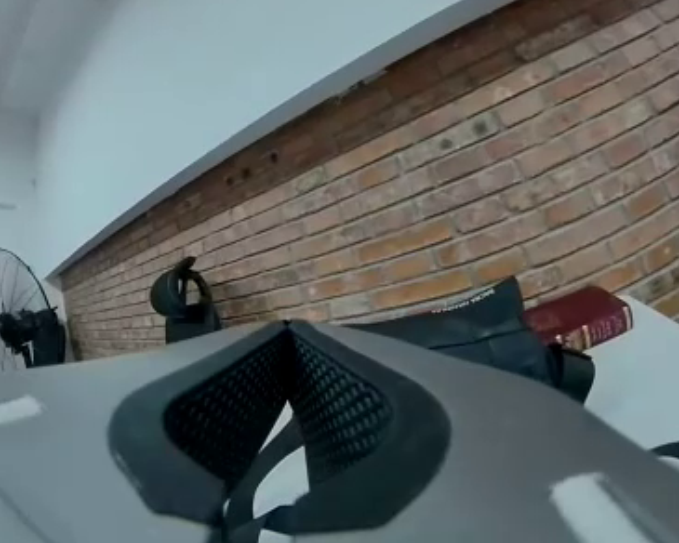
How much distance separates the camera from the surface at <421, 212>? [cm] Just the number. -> 62.6
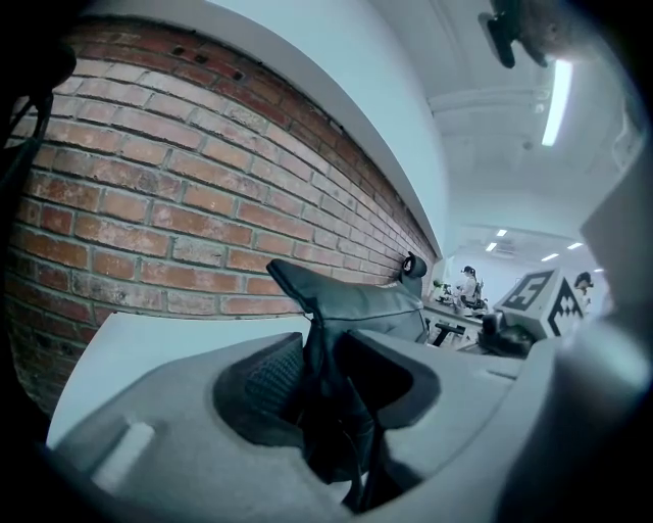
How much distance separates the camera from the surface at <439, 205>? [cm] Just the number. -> 125.2
